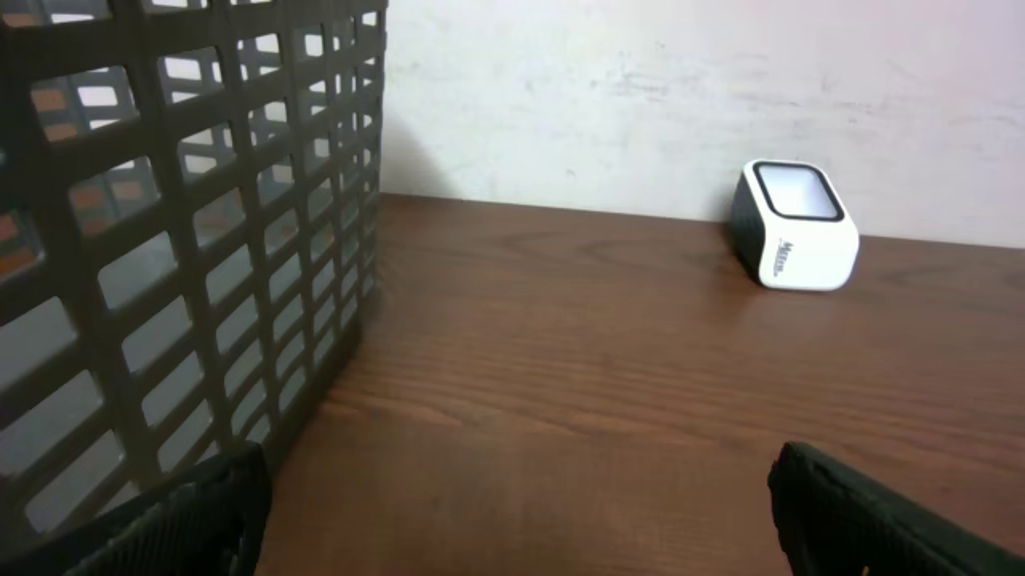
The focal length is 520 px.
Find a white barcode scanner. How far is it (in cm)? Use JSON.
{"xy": [791, 224], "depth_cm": 46.3}
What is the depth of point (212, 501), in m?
0.08
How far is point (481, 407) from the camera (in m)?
0.34
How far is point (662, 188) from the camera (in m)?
0.59
